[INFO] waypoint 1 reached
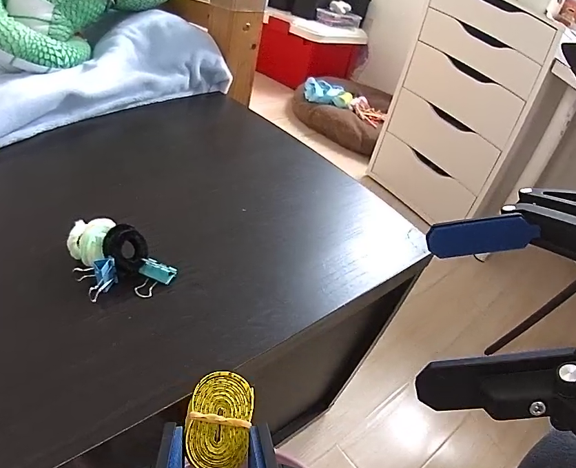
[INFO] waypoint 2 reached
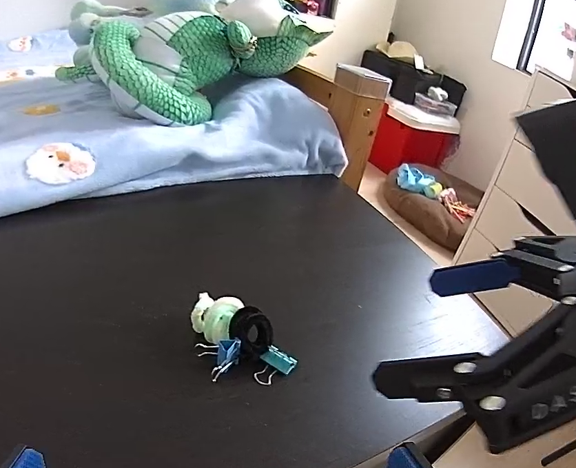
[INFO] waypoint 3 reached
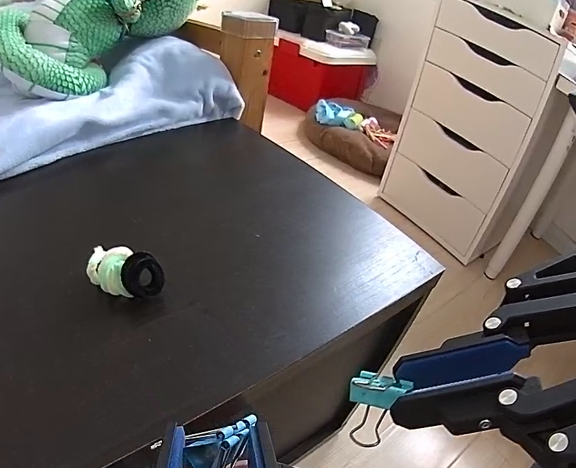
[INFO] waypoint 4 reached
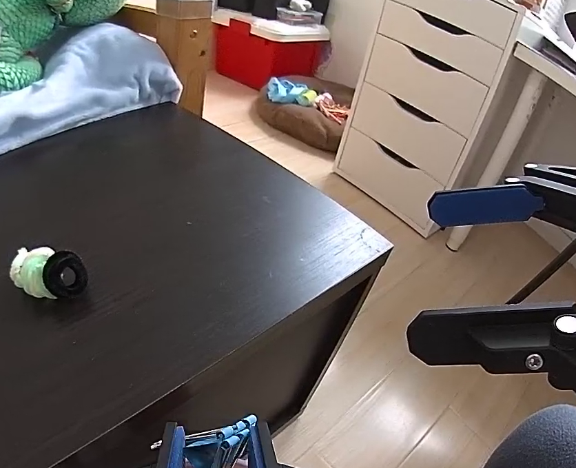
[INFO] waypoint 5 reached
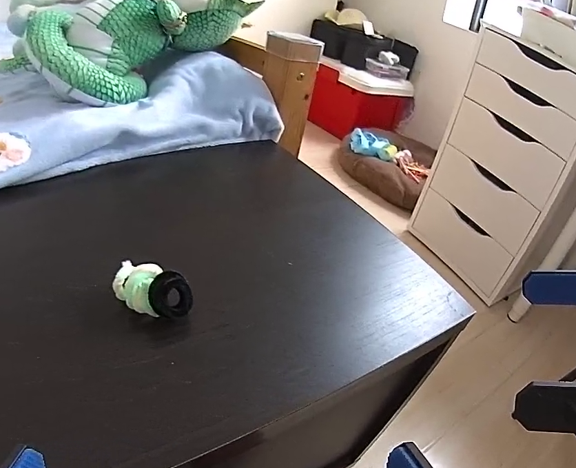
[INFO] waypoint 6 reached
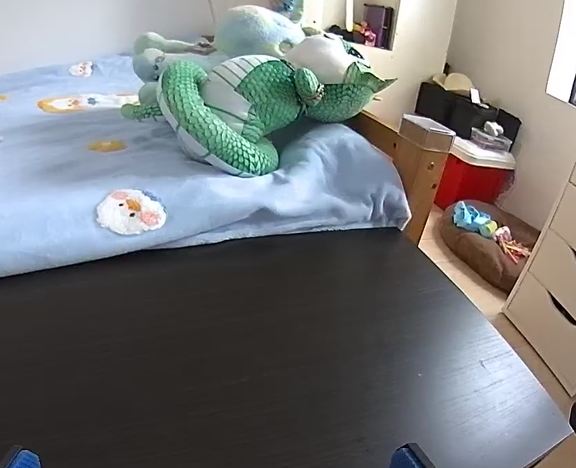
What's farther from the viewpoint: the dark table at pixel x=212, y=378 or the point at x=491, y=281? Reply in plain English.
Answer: Of the dark table at pixel x=212, y=378 and the point at x=491, y=281, the camera is farther from the point at x=491, y=281.
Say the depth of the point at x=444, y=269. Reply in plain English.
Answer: From the viewpoint of this photo, the point at x=444, y=269 is 1328 millimetres away.
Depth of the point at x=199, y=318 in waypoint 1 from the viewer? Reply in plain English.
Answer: The point at x=199, y=318 in waypoint 1 is at a depth of 291 millimetres.
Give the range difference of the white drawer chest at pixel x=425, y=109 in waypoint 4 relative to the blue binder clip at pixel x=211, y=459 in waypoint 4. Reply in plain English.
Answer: Taking the blue binder clip at pixel x=211, y=459 in waypoint 4 as the reference, the white drawer chest at pixel x=425, y=109 in waypoint 4 is farther away by 916 millimetres.
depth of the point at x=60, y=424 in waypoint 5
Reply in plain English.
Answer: By my estimate, the point at x=60, y=424 in waypoint 5 is 220 millimetres from the camera.
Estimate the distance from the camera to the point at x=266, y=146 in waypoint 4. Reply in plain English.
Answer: The point at x=266, y=146 in waypoint 4 sits 1362 millimetres from the camera.
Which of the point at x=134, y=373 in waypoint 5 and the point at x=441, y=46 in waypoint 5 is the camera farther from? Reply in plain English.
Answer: Of the point at x=134, y=373 in waypoint 5 and the point at x=441, y=46 in waypoint 5, the one with the larger depth is the point at x=441, y=46 in waypoint 5.
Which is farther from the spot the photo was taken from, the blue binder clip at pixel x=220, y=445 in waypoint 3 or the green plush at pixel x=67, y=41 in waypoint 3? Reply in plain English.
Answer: Checking the blue binder clip at pixel x=220, y=445 in waypoint 3 against the green plush at pixel x=67, y=41 in waypoint 3, the farther from the camera turns out to be the green plush.
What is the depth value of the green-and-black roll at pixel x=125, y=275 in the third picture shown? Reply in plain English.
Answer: The z-distance from the camera to the green-and-black roll at pixel x=125, y=275 in the third picture shown is 306 millimetres.
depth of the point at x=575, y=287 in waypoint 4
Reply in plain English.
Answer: The range from the camera to the point at x=575, y=287 in waypoint 4 is 1233 millimetres.
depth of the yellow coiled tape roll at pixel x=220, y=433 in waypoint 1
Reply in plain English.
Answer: The camera's distance to the yellow coiled tape roll at pixel x=220, y=433 in waypoint 1 comes out to 108 millimetres.
